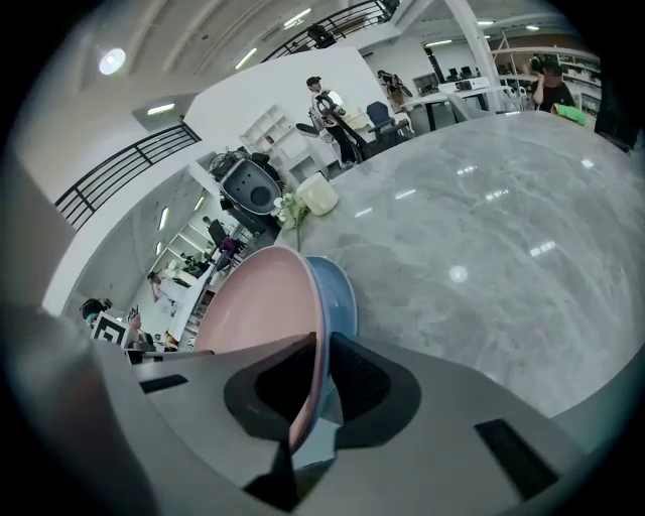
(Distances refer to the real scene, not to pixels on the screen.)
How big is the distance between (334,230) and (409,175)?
22.2 centimetres

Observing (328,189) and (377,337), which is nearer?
(377,337)

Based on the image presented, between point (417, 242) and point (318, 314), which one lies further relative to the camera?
point (417, 242)

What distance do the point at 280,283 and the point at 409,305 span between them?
15.3 cm

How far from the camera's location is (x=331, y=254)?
304mm

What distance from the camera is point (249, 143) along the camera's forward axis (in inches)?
110.85

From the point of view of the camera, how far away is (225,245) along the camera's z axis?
7.230ft

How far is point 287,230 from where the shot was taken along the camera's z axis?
50.3cm

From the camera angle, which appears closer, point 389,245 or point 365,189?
point 389,245

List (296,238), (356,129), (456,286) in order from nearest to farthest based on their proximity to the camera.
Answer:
(456,286)
(296,238)
(356,129)

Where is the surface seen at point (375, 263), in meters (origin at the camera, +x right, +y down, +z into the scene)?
(0.078, 0.007, 0.229)

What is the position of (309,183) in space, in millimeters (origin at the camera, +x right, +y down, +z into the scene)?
(-39, -195, 369)

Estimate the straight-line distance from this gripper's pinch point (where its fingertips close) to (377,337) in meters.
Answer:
0.100

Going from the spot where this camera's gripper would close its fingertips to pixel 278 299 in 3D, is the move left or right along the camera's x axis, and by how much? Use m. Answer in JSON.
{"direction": "left", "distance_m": 0.043}

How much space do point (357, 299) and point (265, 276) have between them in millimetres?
130

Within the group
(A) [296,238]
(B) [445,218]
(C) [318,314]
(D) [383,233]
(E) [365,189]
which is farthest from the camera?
(A) [296,238]

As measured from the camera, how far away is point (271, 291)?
0.553 ft

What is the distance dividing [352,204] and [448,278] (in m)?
0.282

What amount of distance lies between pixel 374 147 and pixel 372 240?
1.630m

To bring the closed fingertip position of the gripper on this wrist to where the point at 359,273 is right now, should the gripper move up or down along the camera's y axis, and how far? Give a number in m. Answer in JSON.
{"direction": "up", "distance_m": 0.030}

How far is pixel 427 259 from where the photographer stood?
18.1 cm

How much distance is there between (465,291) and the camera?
5.17 inches

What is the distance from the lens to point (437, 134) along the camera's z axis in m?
0.336

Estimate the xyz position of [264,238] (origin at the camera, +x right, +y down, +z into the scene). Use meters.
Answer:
(-1.269, -0.438, 3.056)

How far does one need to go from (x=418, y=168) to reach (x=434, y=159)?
0.170 ft

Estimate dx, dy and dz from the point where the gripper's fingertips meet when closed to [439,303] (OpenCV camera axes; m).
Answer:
(0.136, -0.003, 0.037)

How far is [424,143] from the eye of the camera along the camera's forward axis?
344 millimetres
